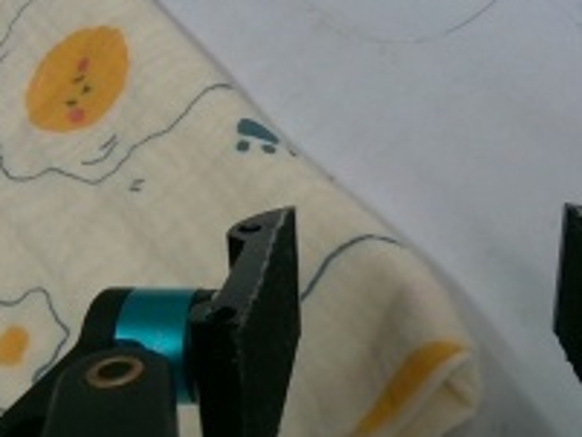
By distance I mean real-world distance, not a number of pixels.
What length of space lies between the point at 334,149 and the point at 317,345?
51 mm

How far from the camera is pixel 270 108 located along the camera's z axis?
16.7cm

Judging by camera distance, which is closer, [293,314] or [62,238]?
[293,314]

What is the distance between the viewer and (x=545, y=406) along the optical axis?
0.111 meters

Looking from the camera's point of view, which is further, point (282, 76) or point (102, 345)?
point (282, 76)

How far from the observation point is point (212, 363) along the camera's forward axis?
7.1 centimetres

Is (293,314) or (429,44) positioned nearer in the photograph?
(293,314)

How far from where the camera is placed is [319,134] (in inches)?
6.18

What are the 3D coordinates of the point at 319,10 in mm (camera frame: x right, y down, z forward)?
(9, -58, 176)

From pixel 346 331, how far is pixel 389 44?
0.078 metres

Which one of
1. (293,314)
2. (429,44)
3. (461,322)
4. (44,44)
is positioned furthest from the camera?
(44,44)

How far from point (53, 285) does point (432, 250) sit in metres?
0.097

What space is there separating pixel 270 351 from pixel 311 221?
0.055 metres

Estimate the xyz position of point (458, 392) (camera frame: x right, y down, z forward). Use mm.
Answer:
(31, 32, 112)

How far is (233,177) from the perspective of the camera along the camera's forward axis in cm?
15.8

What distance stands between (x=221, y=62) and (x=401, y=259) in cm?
8.7

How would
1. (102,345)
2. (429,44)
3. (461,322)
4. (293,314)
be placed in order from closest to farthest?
1. (102,345)
2. (293,314)
3. (461,322)
4. (429,44)

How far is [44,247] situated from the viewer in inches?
6.82

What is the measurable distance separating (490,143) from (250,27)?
0.080 meters

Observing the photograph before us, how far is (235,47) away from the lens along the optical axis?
0.181 m

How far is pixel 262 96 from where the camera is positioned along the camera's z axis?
17.0 centimetres

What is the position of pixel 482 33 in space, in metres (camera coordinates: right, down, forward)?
(0.048, -0.046, 0.153)

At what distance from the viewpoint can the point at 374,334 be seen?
120 mm
